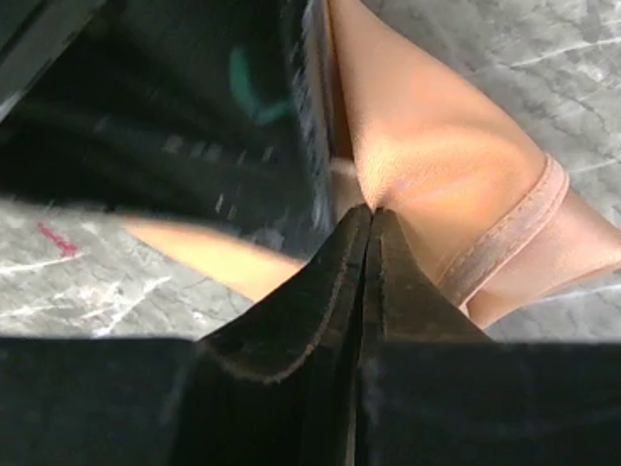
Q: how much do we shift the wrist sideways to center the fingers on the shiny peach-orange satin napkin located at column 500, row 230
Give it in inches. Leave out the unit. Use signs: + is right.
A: 1.1
